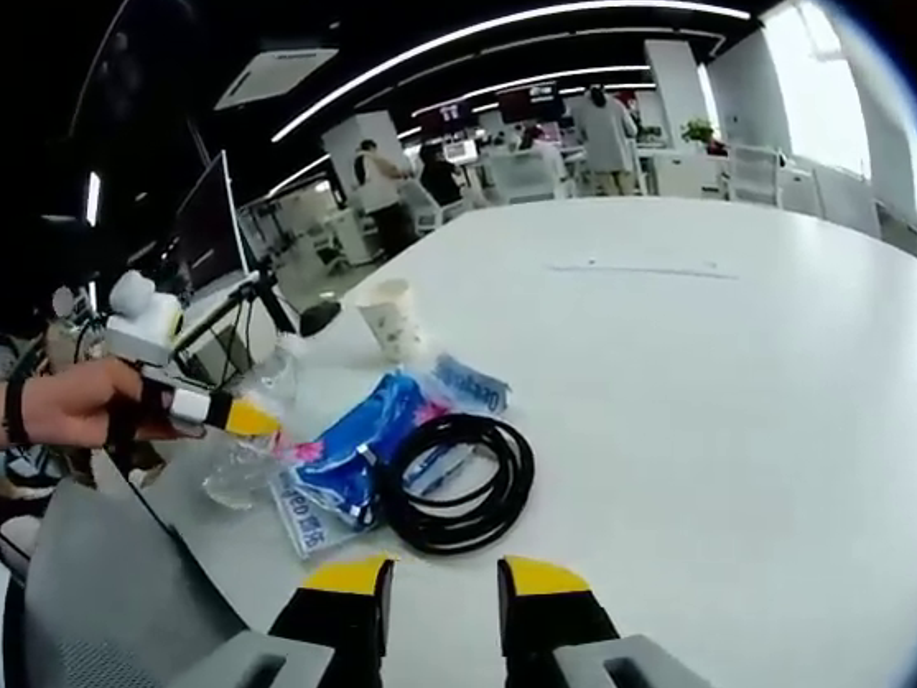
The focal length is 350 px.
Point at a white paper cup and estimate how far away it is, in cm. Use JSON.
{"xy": [387, 306], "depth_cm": 36.0}
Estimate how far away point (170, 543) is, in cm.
28.5
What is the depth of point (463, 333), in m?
0.417
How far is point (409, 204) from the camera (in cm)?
272.9
